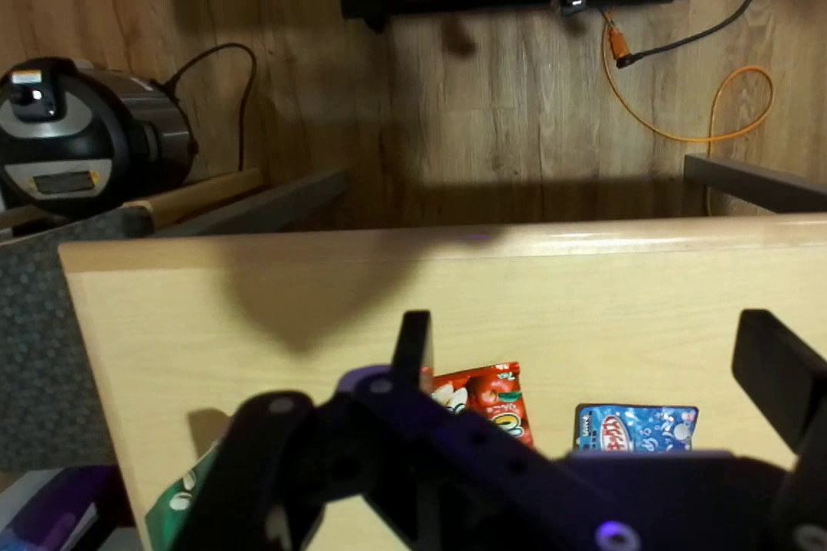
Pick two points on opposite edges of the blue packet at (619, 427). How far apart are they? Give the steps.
Real span ~ 11.8 cm
Opposite edges: (575, 426), (693, 430)
Apparent span = sqrt((693 - 575)**2 + (430 - 426)**2) = 118 px
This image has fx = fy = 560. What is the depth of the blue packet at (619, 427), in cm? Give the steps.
Depth = focal length * real span / apparent span = 560 * 11.8 / 118 = 56.0 cm
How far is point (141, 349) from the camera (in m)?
0.557
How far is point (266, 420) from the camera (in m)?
0.103
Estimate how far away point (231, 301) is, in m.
0.539
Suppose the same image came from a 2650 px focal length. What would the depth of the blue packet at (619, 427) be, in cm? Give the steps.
Depth = focal length * real span / apparent span = 2650 * 11.8 / 118 = 265.0 cm
